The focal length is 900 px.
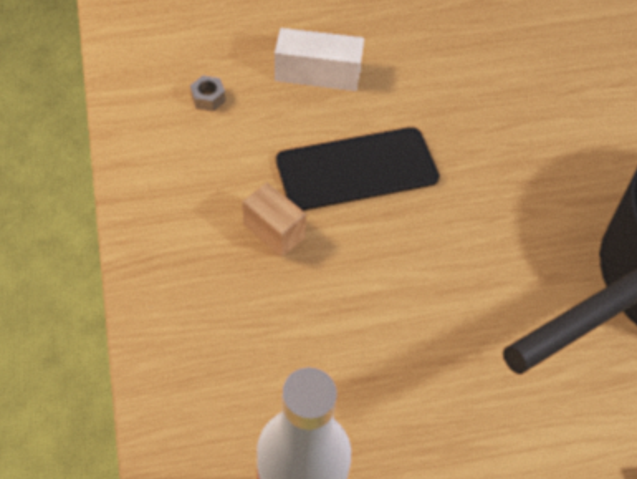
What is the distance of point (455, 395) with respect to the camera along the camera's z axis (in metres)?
0.760

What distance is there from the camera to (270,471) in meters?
0.565

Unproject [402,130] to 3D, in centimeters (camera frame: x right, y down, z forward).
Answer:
(8.3, -10.9, 90.2)

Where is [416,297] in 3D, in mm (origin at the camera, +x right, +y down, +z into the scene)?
(85, 51, 808)

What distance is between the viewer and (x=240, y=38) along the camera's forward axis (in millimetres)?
974

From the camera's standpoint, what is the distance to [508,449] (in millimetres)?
737

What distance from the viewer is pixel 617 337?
0.797m

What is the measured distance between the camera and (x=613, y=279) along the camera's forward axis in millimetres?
808

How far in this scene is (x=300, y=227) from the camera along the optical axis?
2.665 feet

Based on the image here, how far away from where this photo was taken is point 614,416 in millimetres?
758

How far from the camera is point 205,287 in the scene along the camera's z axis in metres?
0.803
